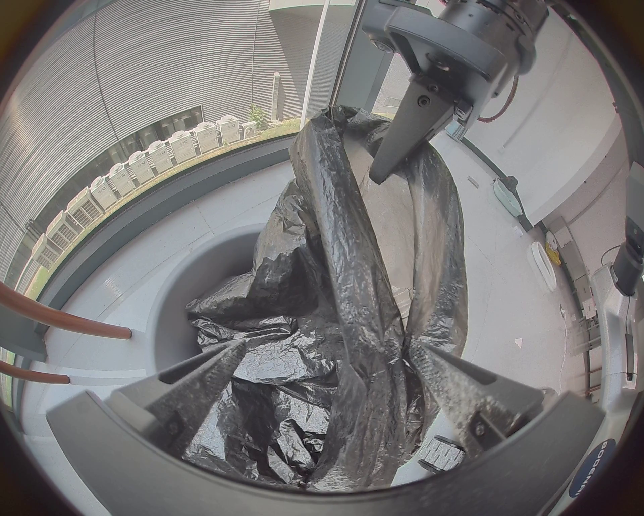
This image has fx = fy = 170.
Which is further into the scene, the point at (x=199, y=256) or the point at (x=465, y=215)?

the point at (x=465, y=215)

Measure how far the point at (x=331, y=98) and the point at (x=225, y=208) are from each other.

633 millimetres

If I'm looking through this camera, how far away is the point at (x=225, y=208)?

450 millimetres

What's the distance to the point at (x=199, y=252) from the camera position?

137 millimetres

Next: depth of the point at (x=331, y=98) minus depth of the point at (x=224, y=147).

102 millimetres

